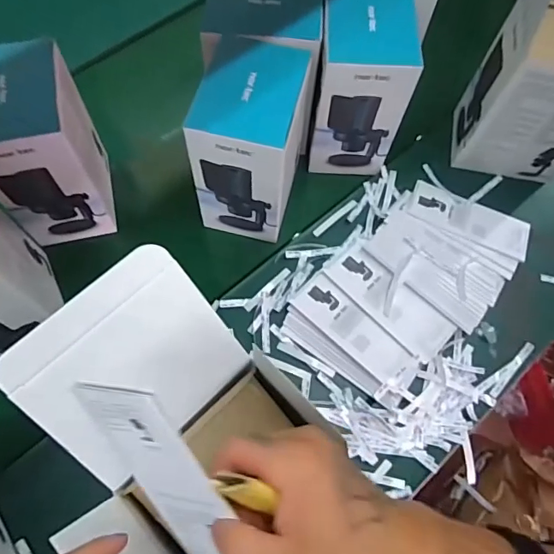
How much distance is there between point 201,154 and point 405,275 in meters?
0.319

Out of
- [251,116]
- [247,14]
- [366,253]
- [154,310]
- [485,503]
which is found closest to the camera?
[154,310]

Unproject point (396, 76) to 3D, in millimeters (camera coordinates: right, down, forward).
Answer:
(144, -244, 570)

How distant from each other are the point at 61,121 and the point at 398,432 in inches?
21.68

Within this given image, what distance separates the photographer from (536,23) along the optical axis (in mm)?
530

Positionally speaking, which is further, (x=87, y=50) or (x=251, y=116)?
(x=87, y=50)

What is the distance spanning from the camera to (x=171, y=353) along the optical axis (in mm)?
375

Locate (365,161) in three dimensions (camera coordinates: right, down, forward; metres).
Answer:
(0.137, -0.181, 0.737)

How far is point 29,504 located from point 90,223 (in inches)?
14.54

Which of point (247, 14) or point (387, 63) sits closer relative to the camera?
point (387, 63)

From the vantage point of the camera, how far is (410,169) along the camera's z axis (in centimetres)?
76.2

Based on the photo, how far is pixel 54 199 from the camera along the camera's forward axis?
2.022ft

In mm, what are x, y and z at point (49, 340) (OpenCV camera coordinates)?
(-159, 44, 329)

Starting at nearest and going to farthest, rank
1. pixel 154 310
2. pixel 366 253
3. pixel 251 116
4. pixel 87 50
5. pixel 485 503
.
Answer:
pixel 154 310, pixel 251 116, pixel 366 253, pixel 485 503, pixel 87 50

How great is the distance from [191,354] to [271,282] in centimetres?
31.2

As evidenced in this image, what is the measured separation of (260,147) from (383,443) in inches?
15.61

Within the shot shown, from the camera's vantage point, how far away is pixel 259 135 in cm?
51.1

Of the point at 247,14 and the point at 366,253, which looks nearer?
the point at 366,253

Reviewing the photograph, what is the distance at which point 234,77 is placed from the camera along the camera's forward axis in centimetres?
53.5

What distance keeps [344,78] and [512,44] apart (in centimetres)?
21.7

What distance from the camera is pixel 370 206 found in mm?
736

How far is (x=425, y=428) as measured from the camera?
2.036 ft

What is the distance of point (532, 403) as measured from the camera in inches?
51.34
